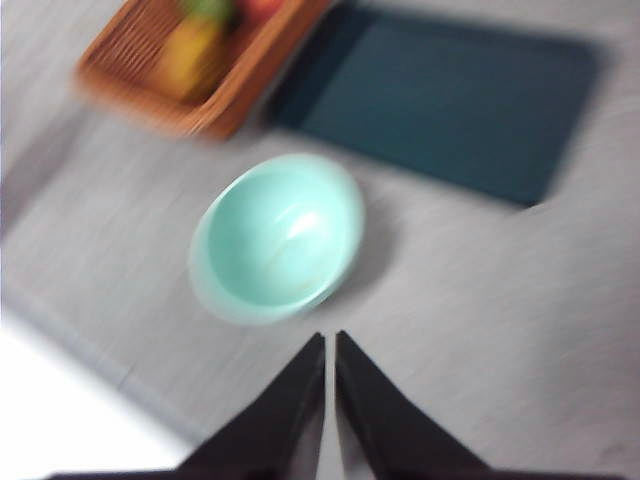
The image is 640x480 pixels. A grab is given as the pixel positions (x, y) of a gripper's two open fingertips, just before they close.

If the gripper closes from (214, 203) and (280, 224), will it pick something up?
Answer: Yes

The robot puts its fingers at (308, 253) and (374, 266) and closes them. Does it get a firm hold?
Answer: Yes

